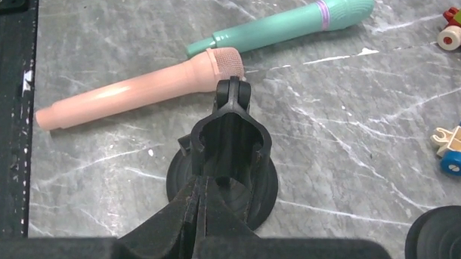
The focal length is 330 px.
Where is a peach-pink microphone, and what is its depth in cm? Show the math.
Pixel: (193, 77)
Edges: (42, 128), (240, 59)
Size in the image = sqrt((240 - 42)^2 + (128 - 59)^2) = 210 px
Physical size: about 23.1 cm
Depth = focal length * physical size / size in the image = 330 * 23.1 / 210 = 36.3 cm
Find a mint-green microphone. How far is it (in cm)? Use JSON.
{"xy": [344, 7], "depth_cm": 39.1}
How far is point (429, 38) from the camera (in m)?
0.42
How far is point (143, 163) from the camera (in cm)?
35.9
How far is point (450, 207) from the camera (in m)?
0.32
